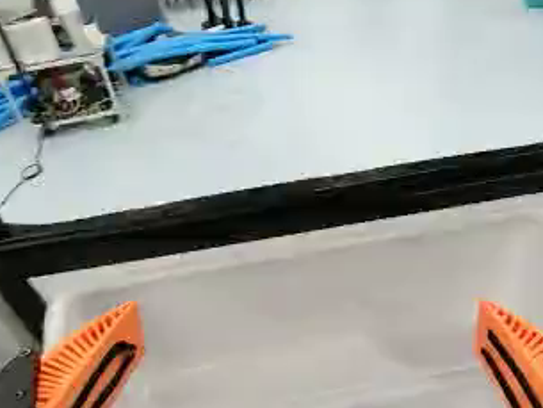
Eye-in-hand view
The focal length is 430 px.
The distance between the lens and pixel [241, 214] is 0.27 m.
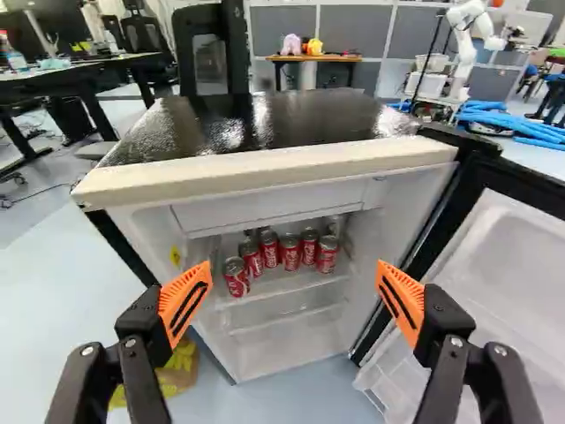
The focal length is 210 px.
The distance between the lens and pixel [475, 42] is 1.95 m.
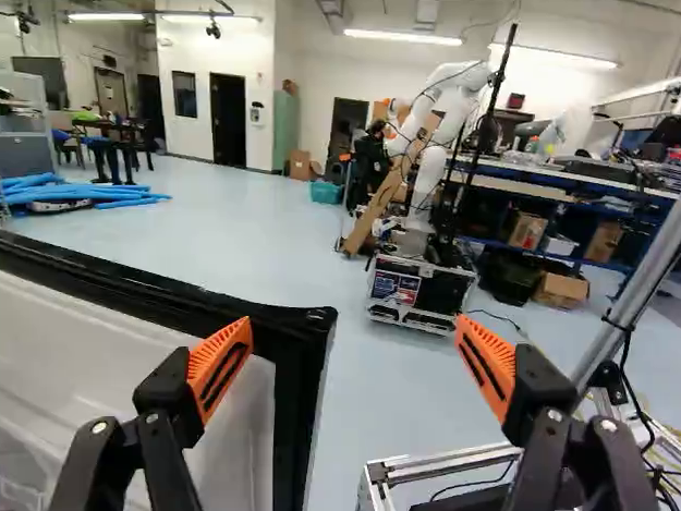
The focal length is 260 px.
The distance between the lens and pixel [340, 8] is 4.99 m.
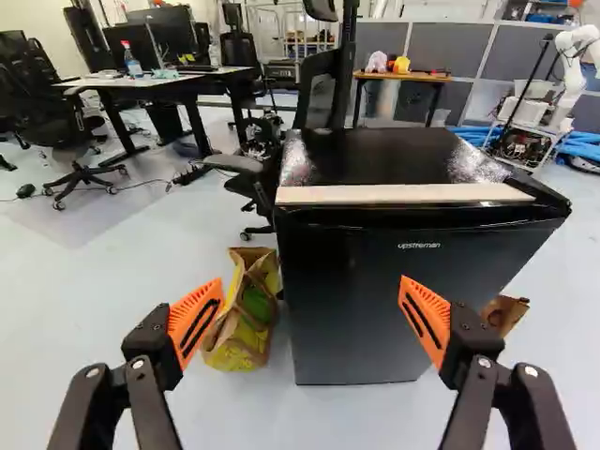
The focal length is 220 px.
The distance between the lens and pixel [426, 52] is 2.48 m.
